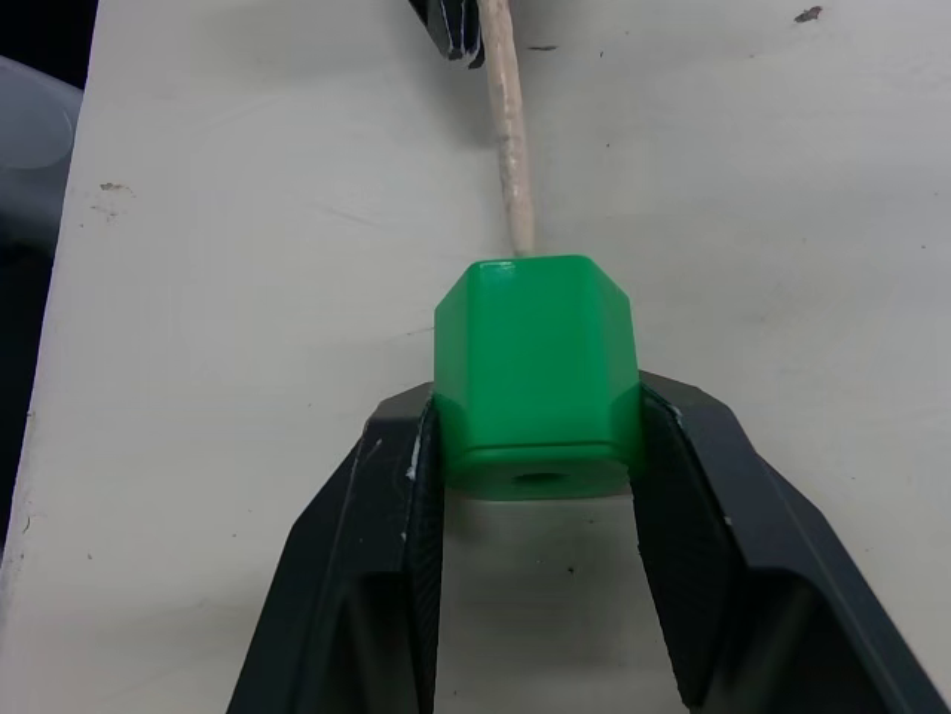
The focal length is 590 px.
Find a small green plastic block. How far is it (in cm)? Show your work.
Pixel: (537, 363)
Opposite edges: (435, 381), (637, 374)
Apparent size = √((637 - 435)² + (381 - 374)²) = 202 px
Real size ≈ 2.9 cm
Depth = focal length × real size / apparent size = 590 × 2.9 / 202 = 8.5 cm
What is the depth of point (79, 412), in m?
0.103
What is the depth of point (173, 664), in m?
0.088
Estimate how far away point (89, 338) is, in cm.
10.7
